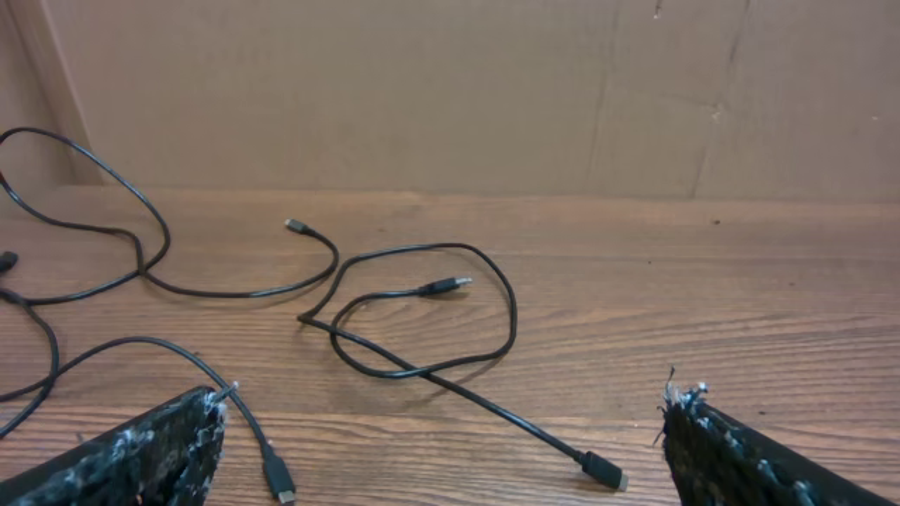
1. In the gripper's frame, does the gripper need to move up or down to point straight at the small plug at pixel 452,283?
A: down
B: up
A
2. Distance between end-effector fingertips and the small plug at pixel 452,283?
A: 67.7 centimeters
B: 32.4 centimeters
B
